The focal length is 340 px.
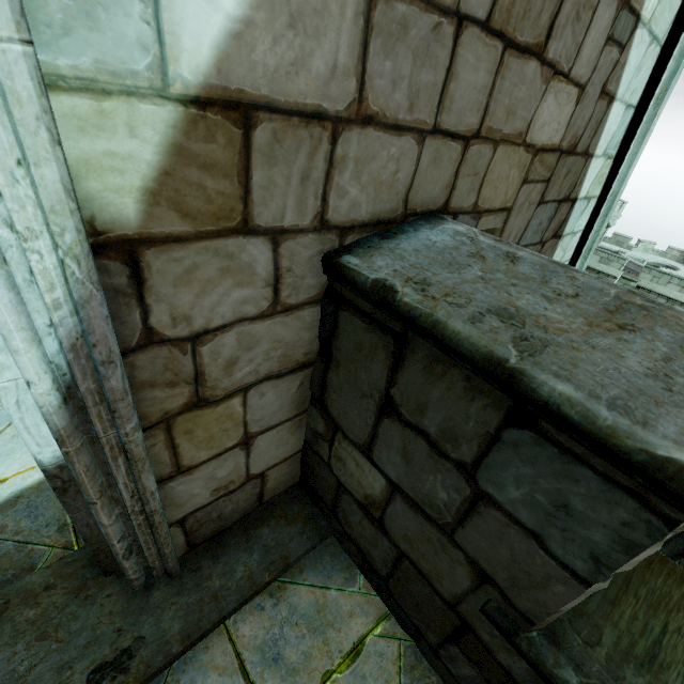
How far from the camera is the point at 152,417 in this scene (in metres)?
1.17

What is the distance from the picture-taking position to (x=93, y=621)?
5.03ft

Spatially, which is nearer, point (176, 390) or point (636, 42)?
point (176, 390)

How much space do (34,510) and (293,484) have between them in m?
1.43

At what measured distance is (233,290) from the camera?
1.13 meters

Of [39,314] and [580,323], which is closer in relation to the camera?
[39,314]

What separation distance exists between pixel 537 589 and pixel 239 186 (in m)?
1.48

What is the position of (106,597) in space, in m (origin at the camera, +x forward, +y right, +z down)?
(1.60, -1.11, 1.20)

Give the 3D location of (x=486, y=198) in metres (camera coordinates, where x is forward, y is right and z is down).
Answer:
(1.87, 0.79, -0.79)

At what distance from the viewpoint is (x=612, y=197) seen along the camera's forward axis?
317 cm

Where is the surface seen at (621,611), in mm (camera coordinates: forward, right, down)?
(1163, 950, 918)

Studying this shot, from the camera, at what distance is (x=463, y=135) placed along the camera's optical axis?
4.79 ft

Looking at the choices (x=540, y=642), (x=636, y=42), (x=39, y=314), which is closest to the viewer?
(x=39, y=314)

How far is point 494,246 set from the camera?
4.44 ft

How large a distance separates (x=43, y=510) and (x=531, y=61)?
334cm

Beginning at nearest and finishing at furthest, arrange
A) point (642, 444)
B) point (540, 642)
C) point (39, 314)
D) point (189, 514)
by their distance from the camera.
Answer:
point (642, 444) < point (39, 314) < point (540, 642) < point (189, 514)

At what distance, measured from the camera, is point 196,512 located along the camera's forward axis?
1.65 metres

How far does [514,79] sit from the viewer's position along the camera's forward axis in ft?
4.87

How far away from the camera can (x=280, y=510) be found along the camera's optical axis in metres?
2.06

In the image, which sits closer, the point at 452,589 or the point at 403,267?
the point at 403,267

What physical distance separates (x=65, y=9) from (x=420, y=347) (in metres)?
1.08

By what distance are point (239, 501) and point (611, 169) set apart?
387cm

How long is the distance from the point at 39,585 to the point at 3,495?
2.17 feet
